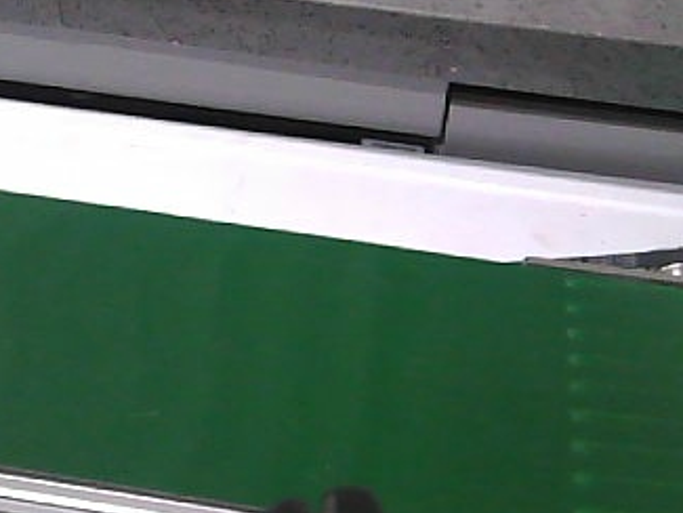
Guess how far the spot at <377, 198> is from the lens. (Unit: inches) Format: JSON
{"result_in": 23.6}
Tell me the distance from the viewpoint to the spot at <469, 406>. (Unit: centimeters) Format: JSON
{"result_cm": 38.0}
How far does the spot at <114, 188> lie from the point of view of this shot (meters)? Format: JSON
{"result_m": 0.590}
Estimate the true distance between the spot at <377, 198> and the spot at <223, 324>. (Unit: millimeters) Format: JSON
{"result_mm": 216}
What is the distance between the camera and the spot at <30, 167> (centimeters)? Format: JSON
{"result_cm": 60.0}
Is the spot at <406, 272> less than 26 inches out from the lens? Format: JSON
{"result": true}
